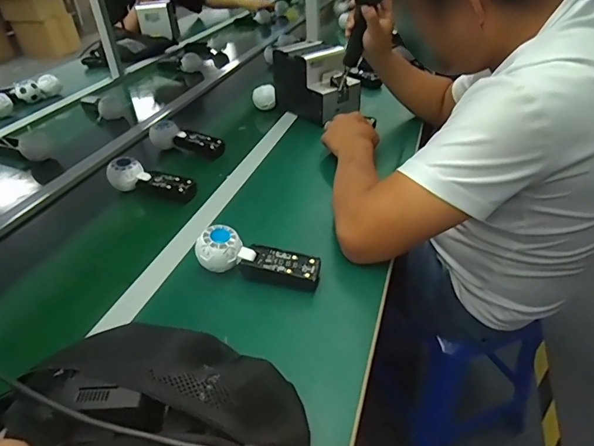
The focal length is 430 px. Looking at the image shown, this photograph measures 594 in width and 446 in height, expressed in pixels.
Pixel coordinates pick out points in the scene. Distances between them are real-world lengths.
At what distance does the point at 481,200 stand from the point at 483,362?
0.783m

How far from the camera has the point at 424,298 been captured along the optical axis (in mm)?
814

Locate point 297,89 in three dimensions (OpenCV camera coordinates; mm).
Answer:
(1, -318, 1021)

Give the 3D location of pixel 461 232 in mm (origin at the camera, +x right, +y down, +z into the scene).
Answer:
(284, 16, 741)

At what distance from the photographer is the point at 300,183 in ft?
2.624

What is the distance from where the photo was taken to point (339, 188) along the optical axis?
653 millimetres

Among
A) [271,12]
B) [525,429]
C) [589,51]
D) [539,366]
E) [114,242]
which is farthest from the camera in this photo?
[271,12]

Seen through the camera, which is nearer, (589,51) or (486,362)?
(589,51)

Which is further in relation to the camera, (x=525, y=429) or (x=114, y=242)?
(x=525, y=429)

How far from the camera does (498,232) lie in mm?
663

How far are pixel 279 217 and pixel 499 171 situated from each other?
1.082ft

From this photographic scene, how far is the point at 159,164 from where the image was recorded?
1001 millimetres

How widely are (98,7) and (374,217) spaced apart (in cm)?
125.7

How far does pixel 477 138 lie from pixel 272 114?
2.274ft

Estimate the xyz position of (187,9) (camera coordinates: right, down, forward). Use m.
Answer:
(-0.612, -1.194, 2.392)

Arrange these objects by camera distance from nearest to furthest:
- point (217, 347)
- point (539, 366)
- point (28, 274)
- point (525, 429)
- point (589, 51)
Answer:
point (217, 347)
point (589, 51)
point (28, 274)
point (525, 429)
point (539, 366)

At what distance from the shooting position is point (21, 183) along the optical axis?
1.126 meters

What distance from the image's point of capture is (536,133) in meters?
0.502

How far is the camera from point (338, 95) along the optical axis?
0.980 meters

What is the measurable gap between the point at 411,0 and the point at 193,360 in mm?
605

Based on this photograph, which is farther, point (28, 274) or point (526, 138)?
point (28, 274)

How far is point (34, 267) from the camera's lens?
34.60 inches

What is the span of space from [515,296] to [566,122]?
1.117 feet
